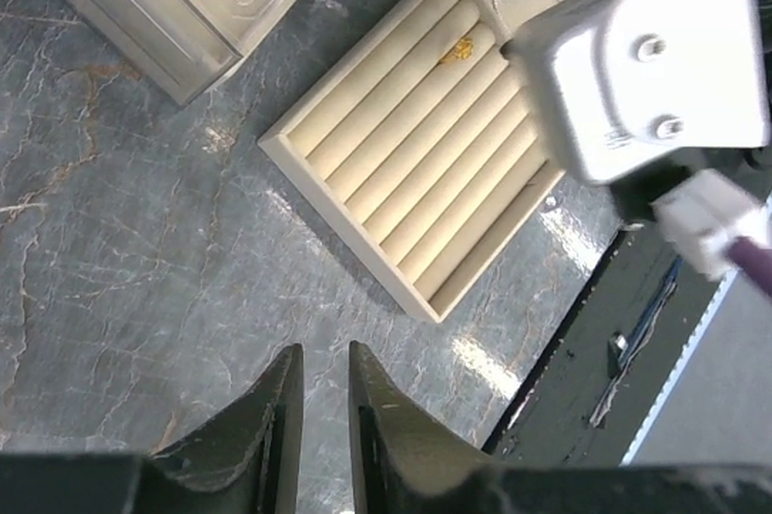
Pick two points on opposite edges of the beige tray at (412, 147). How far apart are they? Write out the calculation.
Actual size: about 13.5 cm
Edge pixels: (376, 28), (541, 197)
Size in pixels = sqrt((541 - 376)^2 + (197 - 28)^2) = 236 px
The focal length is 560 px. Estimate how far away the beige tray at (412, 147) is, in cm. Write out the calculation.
Depth = focal length * actual size / size in pixels = 560 * 13.5 / 236 = 32.0 cm
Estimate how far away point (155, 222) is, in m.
0.26
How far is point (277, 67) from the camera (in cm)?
27.8
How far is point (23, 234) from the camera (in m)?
0.24
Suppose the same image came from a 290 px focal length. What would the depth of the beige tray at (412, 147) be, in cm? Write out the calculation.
Depth = focal length * actual size / size in pixels = 290 * 13.5 / 236 = 16.6 cm
